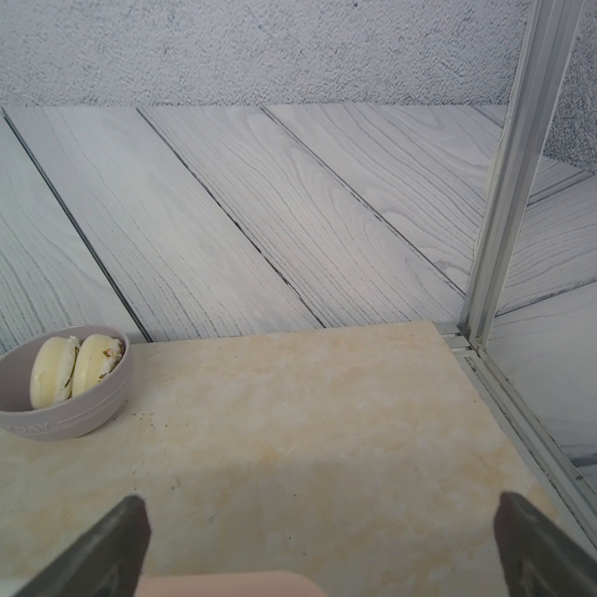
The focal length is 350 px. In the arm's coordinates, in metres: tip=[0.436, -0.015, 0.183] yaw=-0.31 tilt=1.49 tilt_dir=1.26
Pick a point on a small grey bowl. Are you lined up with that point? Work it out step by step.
Small grey bowl: at (72, 417)
Spot straight below the gripper: below the image
Offset right in the image ~ -0.202 m
Offset up in the image ~ 0.140 m
Image right, in the arm's axes = (cos(yaw), sin(yaw)) = (cos(-0.31), sin(-0.31)) = (0.952, -0.305)
Image up, in the arm's axes = (-sin(yaw), cos(yaw)) = (0.305, 0.952)
Move = offset right * image right + offset up * image up = -0.202 * (0.952, -0.305) + 0.140 * (0.305, 0.952) = (-0.150, 0.195) m
Target = tip + move = (0.436, -0.015) + (-0.150, 0.195) = (0.286, 0.180) m
Distance to move = sqrt((-0.150)**2 + 0.195**2) = 0.246 m
Lined up (within 0.02 m)? 0.246 >= 0.02, so no
